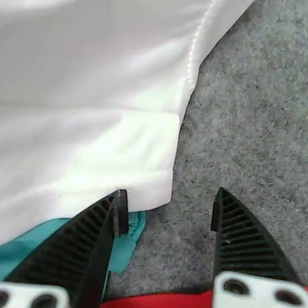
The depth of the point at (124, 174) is 12.3 cm.
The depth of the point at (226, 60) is 15.6 cm.
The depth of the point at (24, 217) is 11.0 cm.
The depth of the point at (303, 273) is 17.1 cm.
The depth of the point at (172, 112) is 12.9 cm.
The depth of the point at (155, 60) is 11.9 cm.
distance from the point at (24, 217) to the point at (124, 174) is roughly 4.2 cm
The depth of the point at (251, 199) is 16.3 cm.
